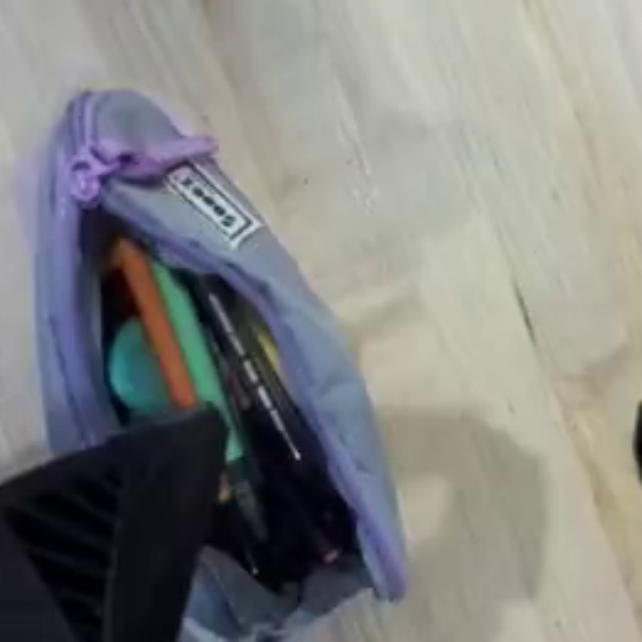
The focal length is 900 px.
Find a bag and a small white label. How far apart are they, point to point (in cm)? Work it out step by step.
Bag: at (134, 170), depth ≈ 29.4 cm
Small white label: at (188, 180), depth ≈ 32.7 cm
Offset in the image plane ≈ 1.0 cm
Depth offset = 32.7 − 29.4 = 3.3 cm
Straight-line distance = √(offset in the image plane² + depth offset²) = √(1.0² + 3.3²) = 3.4 cm
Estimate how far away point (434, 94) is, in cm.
40.8
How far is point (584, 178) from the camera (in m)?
0.43
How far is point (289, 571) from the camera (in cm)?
35.9
